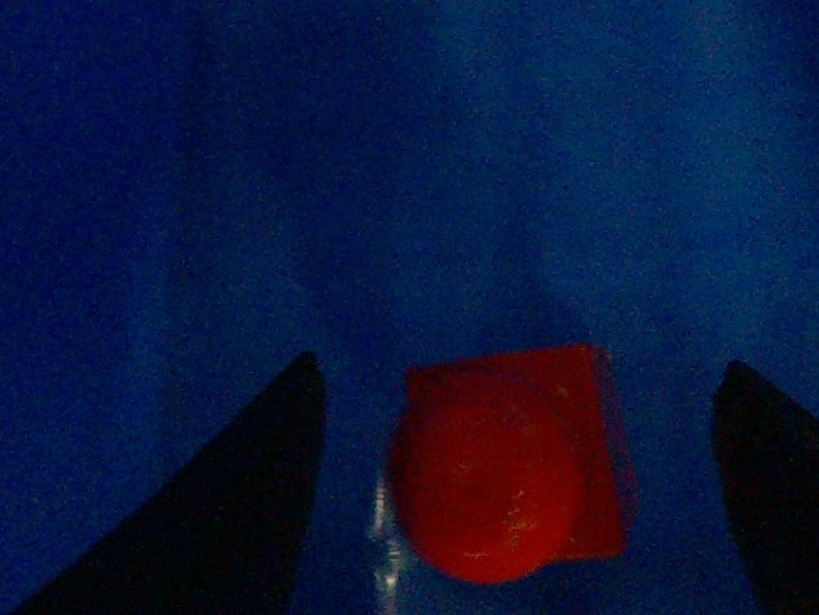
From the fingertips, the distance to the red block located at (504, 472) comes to 1.6 cm.
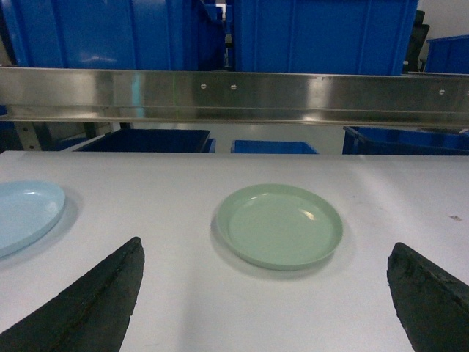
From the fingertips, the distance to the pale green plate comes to 35.1 cm.
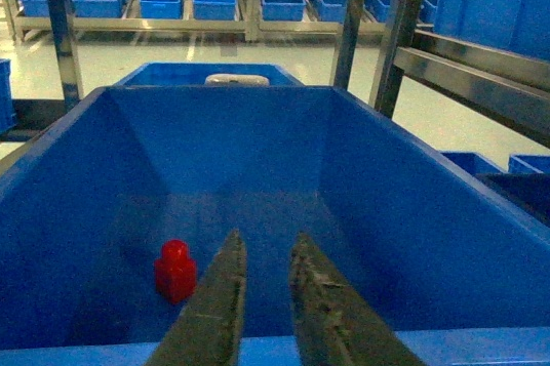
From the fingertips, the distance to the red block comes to 31.5 cm.
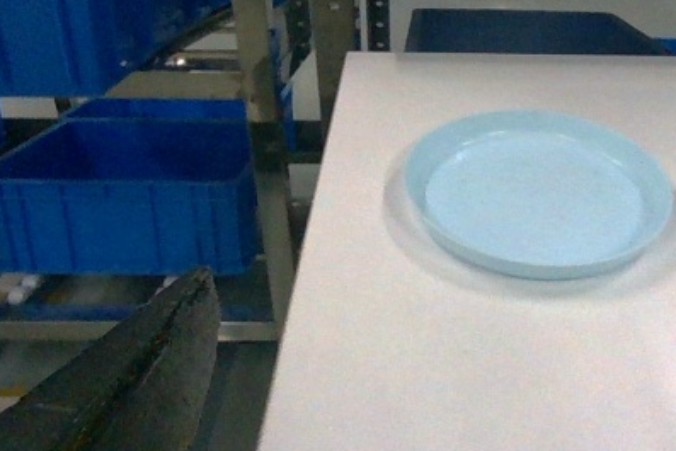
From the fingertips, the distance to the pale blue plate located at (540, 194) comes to 38.7 cm.
